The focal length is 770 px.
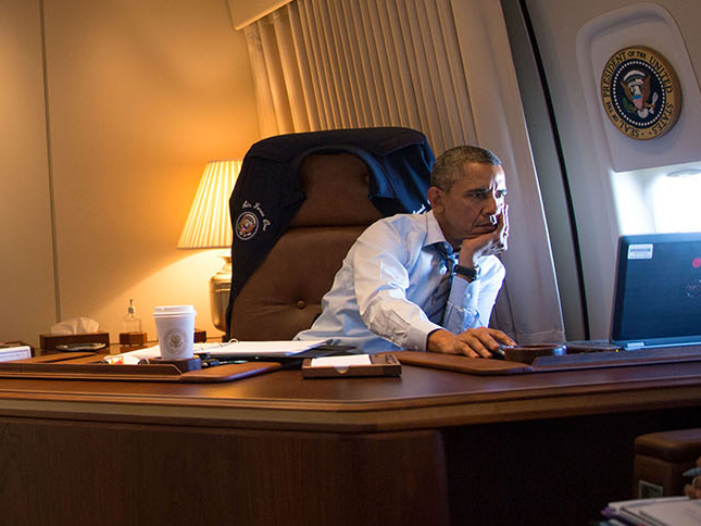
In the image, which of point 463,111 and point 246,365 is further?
point 463,111

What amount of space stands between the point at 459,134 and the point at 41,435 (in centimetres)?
215

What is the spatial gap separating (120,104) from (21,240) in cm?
78

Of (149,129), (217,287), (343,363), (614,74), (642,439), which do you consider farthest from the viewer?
(149,129)

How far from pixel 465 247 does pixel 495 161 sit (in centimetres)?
27

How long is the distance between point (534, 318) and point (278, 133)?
1.51m

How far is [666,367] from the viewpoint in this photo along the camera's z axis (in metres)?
1.21

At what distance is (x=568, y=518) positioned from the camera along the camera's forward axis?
3.76ft

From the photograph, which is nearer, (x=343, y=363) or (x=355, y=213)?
(x=343, y=363)

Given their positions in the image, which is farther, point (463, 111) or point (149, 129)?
point (149, 129)

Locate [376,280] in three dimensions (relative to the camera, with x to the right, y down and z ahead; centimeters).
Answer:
(7, 5, 208)

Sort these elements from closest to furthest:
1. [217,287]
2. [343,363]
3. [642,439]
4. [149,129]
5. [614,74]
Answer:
[642,439] < [343,363] < [614,74] < [217,287] < [149,129]

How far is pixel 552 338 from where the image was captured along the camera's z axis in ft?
8.98

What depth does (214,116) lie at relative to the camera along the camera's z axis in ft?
12.1

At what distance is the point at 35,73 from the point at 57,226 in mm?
723

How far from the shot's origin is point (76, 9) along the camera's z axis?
360 centimetres

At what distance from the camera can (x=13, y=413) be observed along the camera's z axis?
112 centimetres

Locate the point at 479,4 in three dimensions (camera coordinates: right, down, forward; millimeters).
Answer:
(462, -923, 2788)

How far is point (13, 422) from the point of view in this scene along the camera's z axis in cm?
112

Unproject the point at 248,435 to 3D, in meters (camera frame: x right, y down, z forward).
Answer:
(-0.13, 0.22, 0.96)

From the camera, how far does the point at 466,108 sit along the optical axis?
287 centimetres

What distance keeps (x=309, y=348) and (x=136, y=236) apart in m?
2.27

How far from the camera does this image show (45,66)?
3574mm
